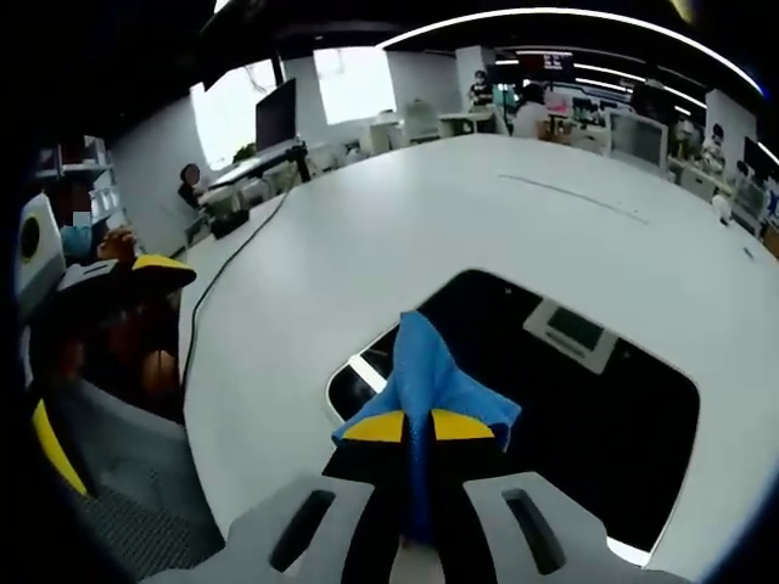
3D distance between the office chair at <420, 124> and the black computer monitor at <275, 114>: 298.0 cm
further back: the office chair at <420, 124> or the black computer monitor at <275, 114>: the office chair
